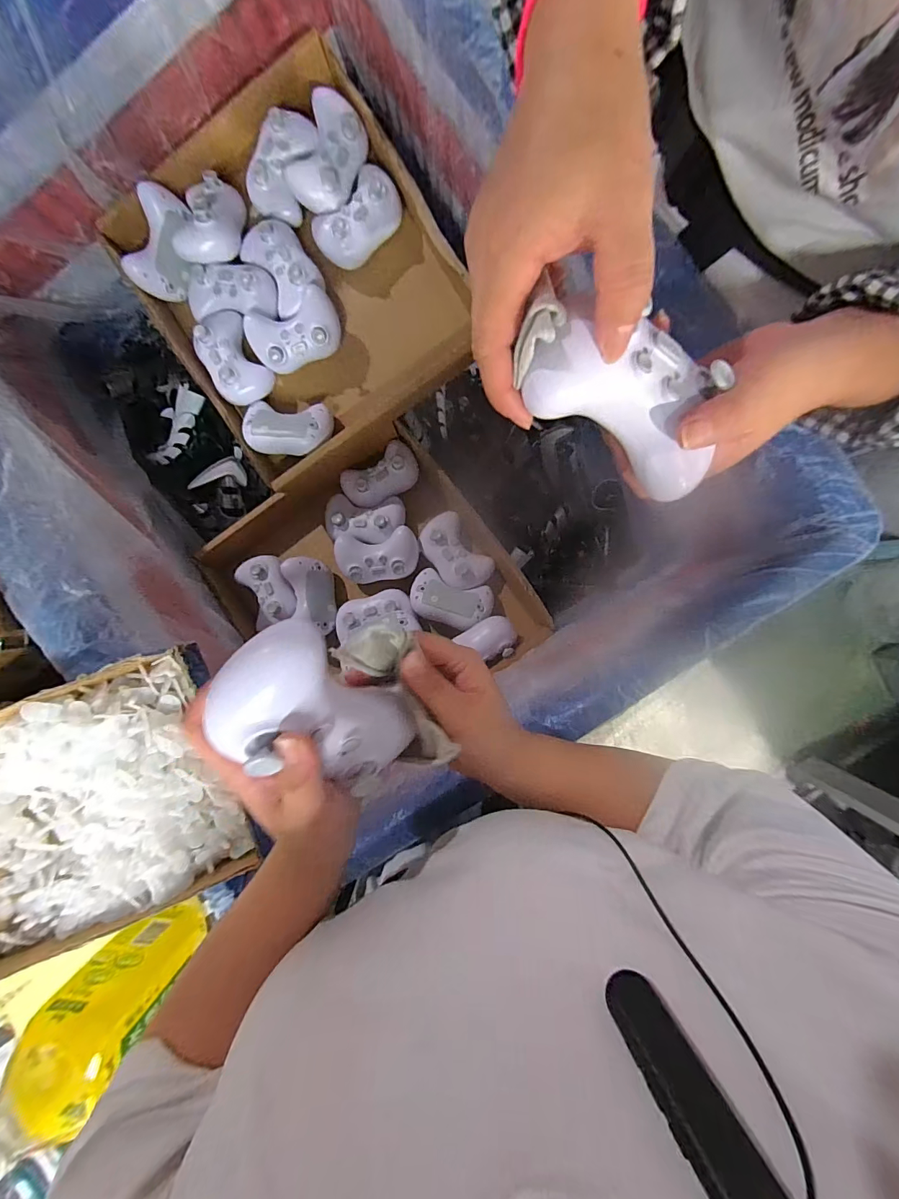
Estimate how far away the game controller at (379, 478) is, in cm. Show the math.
Opposite edges: (346, 498), (414, 455)
Real size ≈ 11.6 cm
Size in the image = sqrt((414 - 346)^2 + (498 - 455)^2) = 80 px
Focal length ≈ 430 px
Distance from the camera = focal length * real size / size in the image = 430 * 11.6 / 80 = 62.4 cm
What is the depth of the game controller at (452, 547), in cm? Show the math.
Opposite edges: (430, 519), (481, 586)
Real size ≈ 11.6 cm
Size in the image = sqrt((481 - 430)^2 + (586 - 519)^2) = 84 px
Distance from the camera = focal length * real size / size in the image = 430 * 11.6 / 84 = 59.4 cm
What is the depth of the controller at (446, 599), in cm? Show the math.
Opposite edges: (410, 588), (492, 613)
Real size ≈ 11.8 cm
Size in the image = sqrt((492 - 410)^2 + (613 - 588)^2) = 86 px
Distance from the camera = focal length * real size / size in the image = 430 * 11.8 / 86 = 59.0 cm
